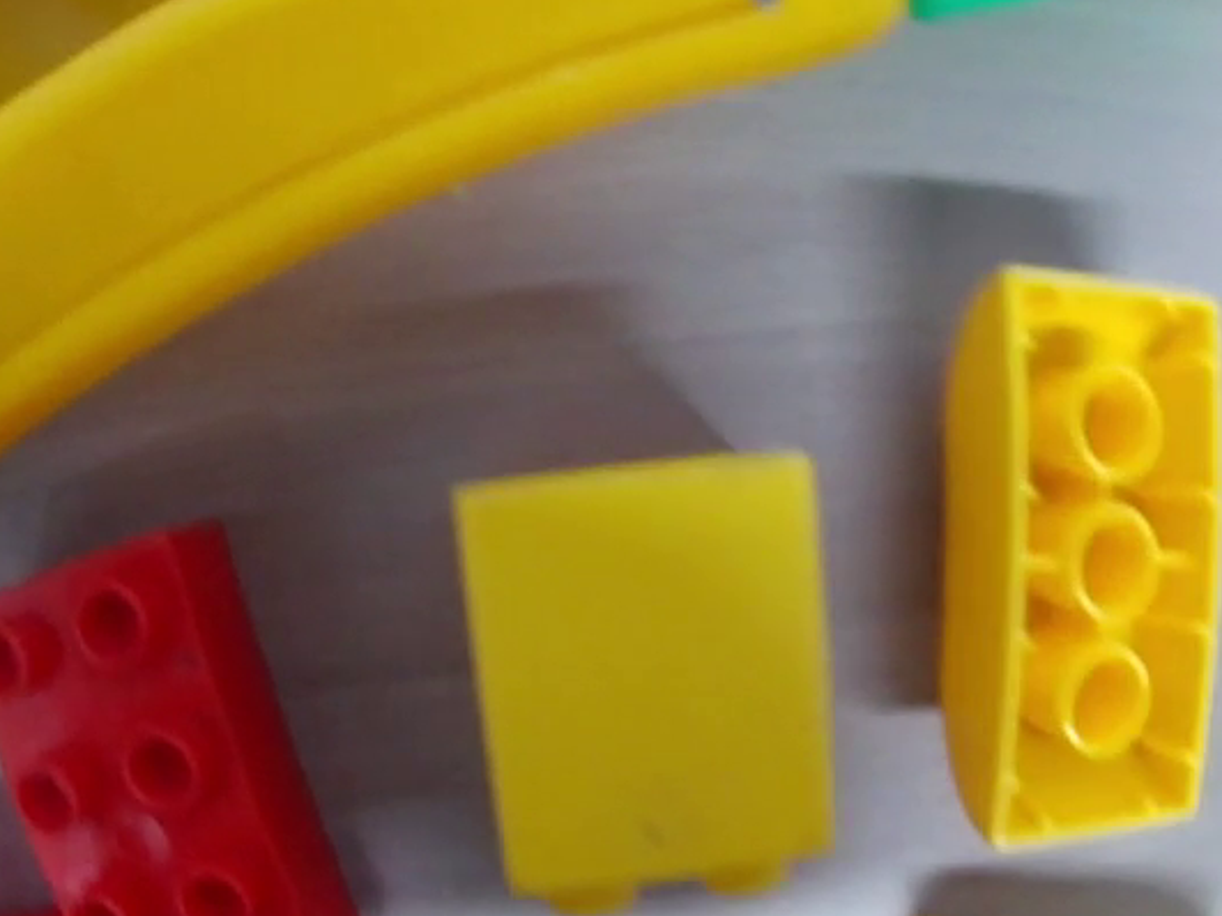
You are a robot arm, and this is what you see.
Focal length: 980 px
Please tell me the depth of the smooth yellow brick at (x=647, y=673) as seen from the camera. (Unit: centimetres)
That's 8.4 cm.

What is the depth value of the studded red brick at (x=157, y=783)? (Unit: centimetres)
About 9.8 cm from the camera.

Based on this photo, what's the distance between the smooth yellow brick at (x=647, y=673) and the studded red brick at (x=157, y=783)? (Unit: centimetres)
Somewhere around 5.4 cm.

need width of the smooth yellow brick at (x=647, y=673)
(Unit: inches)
It's about 1.2 in across.

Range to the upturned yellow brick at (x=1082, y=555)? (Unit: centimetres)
Approximately 9.6 cm.

